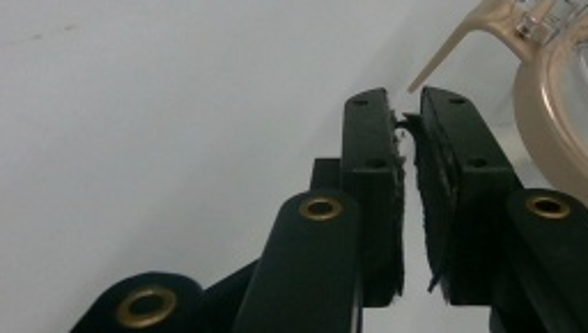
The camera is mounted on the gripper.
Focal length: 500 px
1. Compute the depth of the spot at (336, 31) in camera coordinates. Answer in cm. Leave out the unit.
26.4
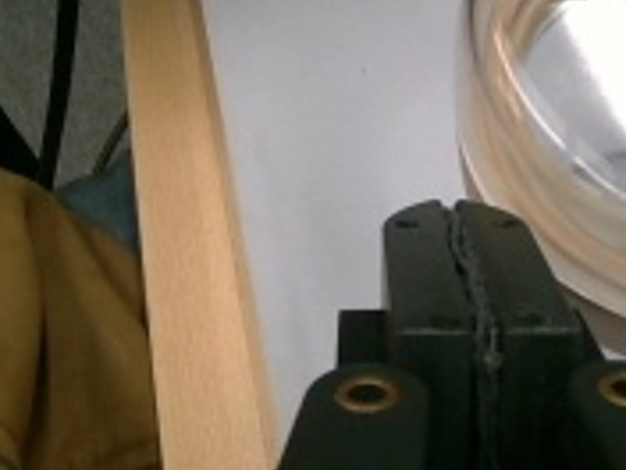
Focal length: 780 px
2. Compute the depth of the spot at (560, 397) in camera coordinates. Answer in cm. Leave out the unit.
7.3
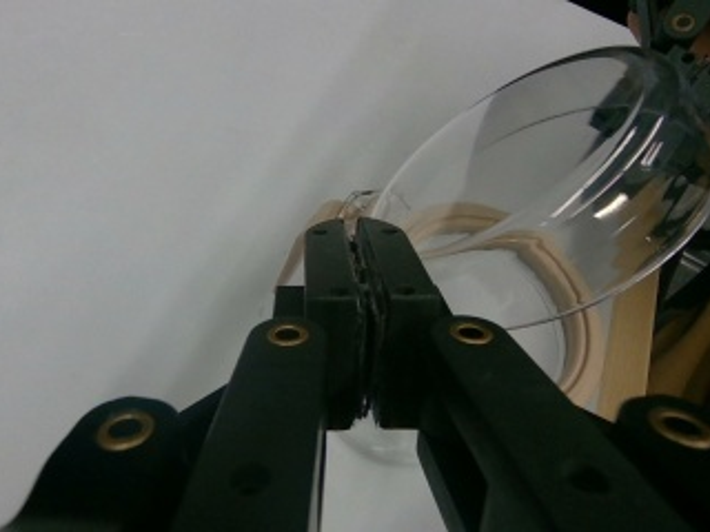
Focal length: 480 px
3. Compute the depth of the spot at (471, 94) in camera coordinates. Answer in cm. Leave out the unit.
35.9
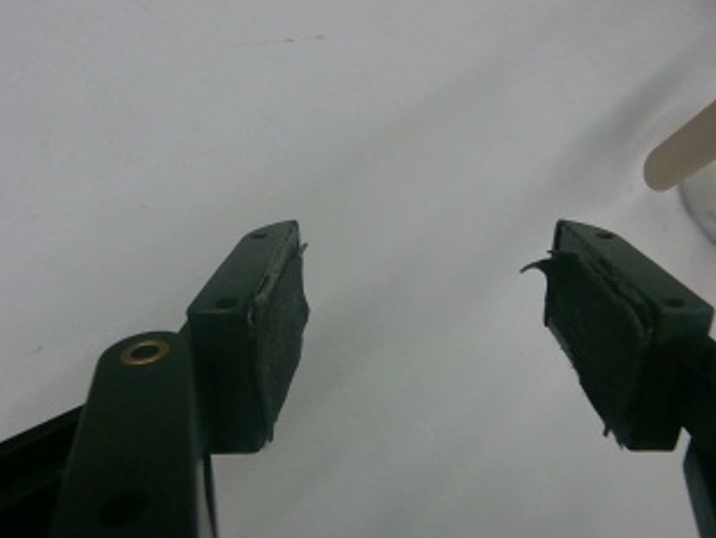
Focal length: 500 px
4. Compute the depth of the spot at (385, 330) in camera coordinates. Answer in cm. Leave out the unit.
18.4
